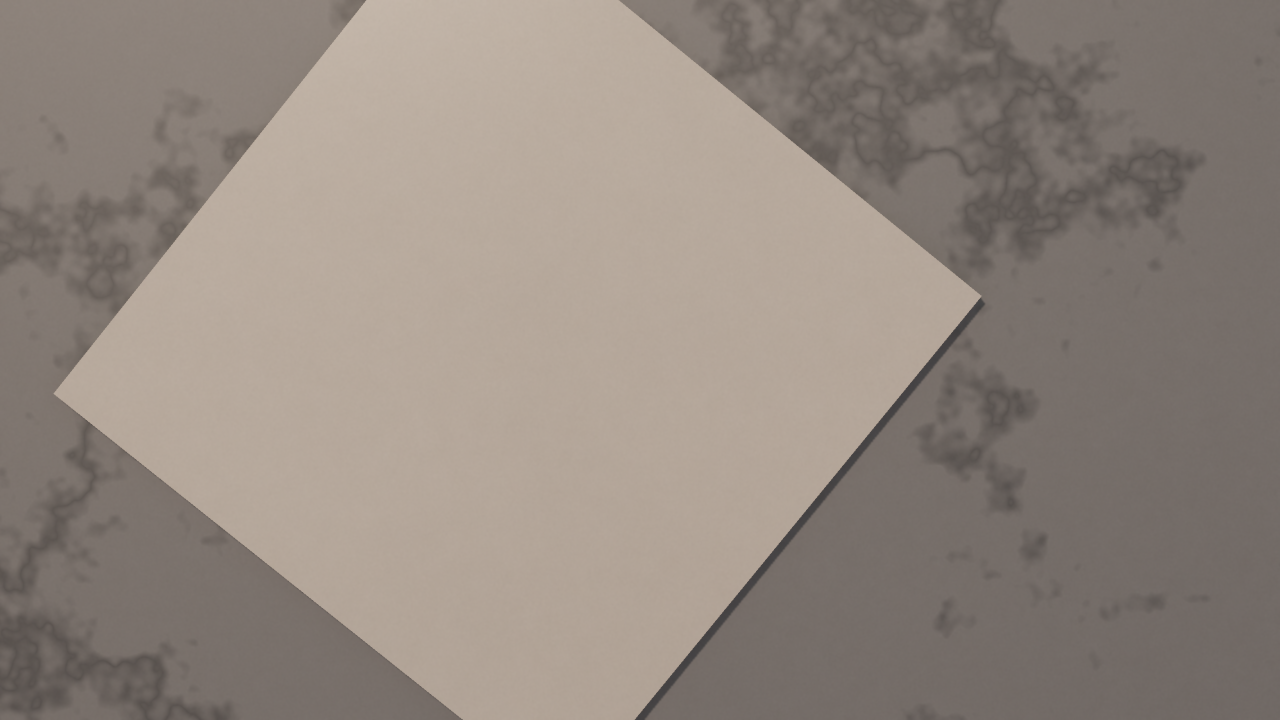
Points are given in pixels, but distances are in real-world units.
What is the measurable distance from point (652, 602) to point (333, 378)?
0.065 m

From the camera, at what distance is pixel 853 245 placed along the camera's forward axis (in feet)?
1.292

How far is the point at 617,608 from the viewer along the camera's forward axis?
398mm

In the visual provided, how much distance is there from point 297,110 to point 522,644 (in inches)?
3.77

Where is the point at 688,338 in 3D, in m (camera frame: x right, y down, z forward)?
(0.008, -0.004, 0.395)

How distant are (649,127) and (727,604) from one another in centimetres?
8.0

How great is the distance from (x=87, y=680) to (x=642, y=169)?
0.127 metres

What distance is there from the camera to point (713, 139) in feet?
1.288

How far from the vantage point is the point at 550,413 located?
396 millimetres

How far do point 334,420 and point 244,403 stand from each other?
1.5cm

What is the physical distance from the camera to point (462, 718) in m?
0.399

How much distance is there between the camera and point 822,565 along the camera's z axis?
1.315 ft

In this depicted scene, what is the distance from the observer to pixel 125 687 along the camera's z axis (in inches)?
15.84

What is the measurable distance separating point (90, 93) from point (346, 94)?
4.3 cm

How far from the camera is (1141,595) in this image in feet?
1.316

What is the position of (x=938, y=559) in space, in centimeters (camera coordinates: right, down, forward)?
(5.0, 3.3, 40.1)

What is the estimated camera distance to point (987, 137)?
396mm

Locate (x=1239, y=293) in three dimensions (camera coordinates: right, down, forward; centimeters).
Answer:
(10.0, -1.1, 39.8)
